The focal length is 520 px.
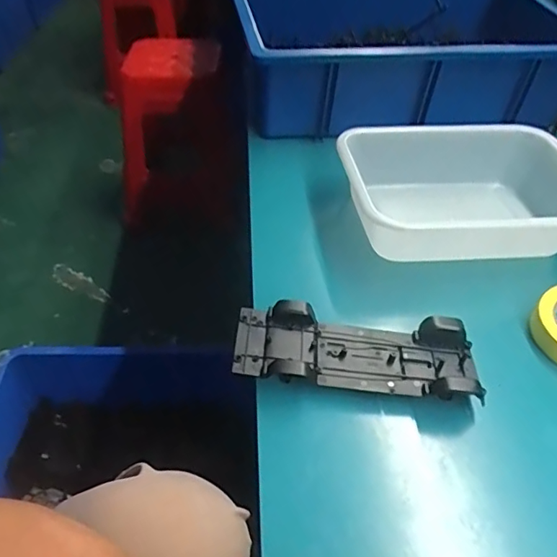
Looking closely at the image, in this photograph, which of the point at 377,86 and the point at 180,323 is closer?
the point at 377,86

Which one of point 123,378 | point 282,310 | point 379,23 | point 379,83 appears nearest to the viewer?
point 282,310

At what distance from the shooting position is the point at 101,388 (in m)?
0.975

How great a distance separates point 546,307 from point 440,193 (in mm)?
210

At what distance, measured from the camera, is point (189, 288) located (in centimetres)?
133.0

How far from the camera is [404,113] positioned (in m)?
0.705

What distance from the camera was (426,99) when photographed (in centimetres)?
69.2

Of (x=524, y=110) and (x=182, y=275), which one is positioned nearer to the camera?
(x=524, y=110)

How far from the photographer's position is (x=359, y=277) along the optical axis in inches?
23.49

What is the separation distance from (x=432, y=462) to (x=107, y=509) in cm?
22.9

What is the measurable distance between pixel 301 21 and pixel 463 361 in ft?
2.211

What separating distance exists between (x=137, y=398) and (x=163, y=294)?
1.281ft

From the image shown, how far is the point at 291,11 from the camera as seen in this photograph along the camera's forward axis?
860 mm

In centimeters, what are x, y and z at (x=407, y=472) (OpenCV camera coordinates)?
(9.2, 13.9, 36.3)

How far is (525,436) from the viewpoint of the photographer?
397mm

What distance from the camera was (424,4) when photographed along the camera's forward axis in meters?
0.774

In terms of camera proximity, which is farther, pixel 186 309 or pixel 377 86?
pixel 186 309

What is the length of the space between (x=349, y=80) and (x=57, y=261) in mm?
1186

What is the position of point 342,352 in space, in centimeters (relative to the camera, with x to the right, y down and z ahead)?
(5.1, 6.1, 42.0)

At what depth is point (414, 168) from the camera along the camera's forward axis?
0.613m

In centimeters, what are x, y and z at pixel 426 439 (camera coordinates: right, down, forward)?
(11.0, 12.1, 38.5)

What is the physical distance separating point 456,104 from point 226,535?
61.2 cm

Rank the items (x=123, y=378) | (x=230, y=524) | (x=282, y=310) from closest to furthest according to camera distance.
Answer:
(x=230, y=524) < (x=282, y=310) < (x=123, y=378)
